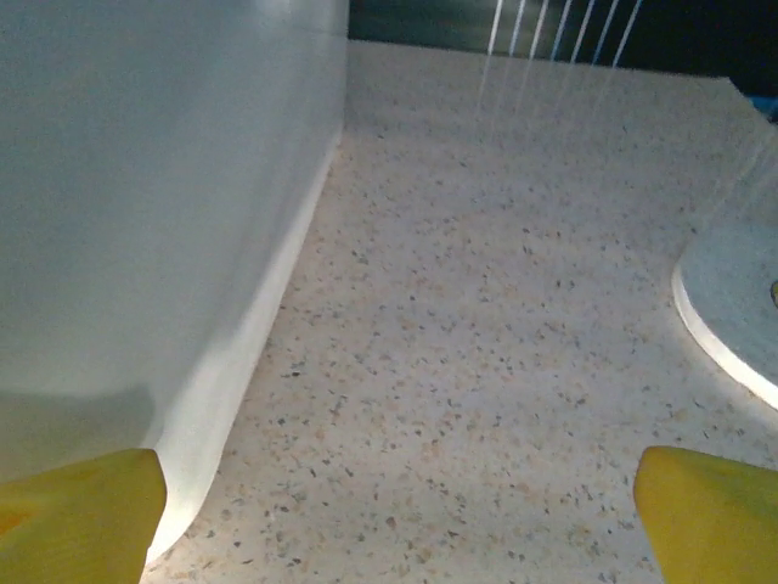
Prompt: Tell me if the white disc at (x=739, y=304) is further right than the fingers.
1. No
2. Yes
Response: 2.

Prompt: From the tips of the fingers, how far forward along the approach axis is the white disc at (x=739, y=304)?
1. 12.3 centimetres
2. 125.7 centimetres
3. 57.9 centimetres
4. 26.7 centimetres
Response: 1.

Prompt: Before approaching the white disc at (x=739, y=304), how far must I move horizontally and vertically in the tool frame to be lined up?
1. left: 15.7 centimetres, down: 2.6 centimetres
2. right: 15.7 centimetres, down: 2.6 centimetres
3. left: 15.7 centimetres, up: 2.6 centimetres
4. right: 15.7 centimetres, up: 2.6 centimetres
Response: 2.

